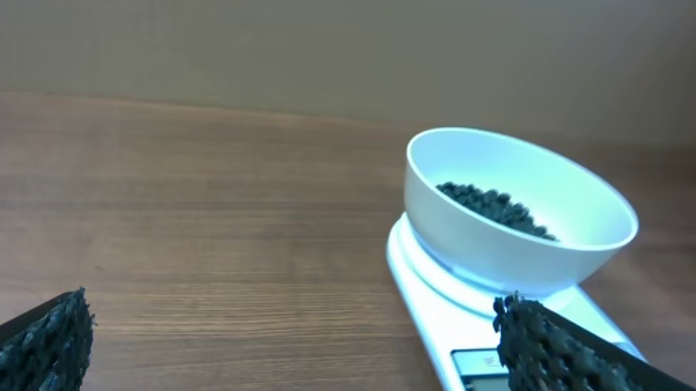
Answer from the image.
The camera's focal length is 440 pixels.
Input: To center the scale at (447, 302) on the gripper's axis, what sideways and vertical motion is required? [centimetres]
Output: right 10.2 cm, down 15.7 cm
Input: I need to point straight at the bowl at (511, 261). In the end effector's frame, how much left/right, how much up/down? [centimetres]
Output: right 13.0 cm, down 10.6 cm
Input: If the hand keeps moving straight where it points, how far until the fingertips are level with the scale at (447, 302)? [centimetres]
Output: 16.9 cm
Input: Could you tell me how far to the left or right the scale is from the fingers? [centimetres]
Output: right 10.2 cm
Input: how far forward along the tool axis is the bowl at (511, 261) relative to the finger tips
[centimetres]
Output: 15.1 cm
